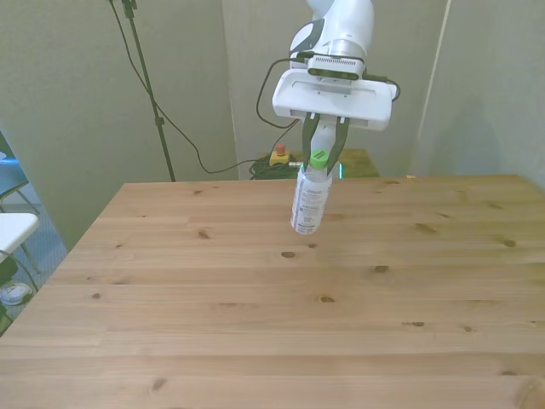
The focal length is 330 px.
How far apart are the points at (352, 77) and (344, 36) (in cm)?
7.1
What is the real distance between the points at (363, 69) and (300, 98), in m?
0.118
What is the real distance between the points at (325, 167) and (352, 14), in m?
0.269
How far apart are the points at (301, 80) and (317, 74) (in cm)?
3.0
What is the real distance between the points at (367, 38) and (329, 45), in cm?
7.2
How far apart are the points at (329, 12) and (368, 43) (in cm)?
9.1
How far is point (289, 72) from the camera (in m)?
0.578
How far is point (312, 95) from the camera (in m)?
0.568
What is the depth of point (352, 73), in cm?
55.0
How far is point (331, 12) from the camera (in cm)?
59.2
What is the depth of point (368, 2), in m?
0.581
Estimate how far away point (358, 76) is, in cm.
55.8
